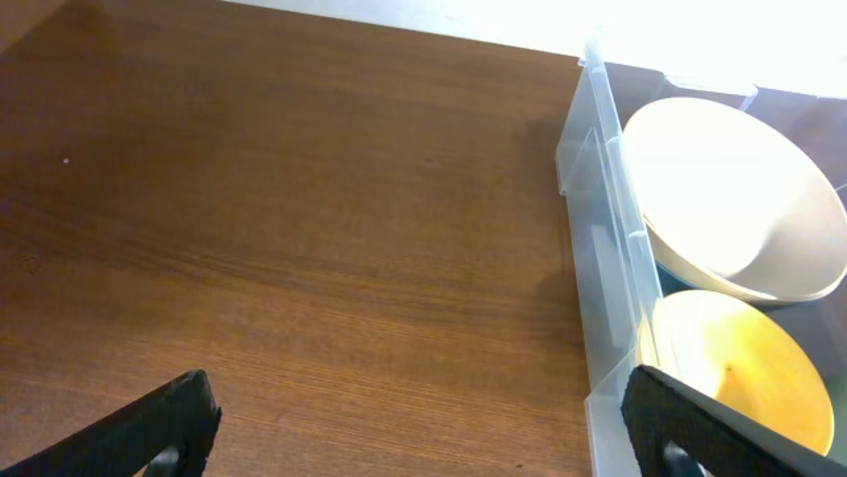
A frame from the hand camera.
Find the left/right offset of the yellow bowl at x=728, y=351 relative to the tips of the gripper.
A. left 9 inches
B. right 9 inches
B
How much more must the gripper move forward for its fingers to be level with the yellow bowl at x=728, y=351?
A. 7 inches
B. 2 inches
C. 1 inch
D. 4 inches
A
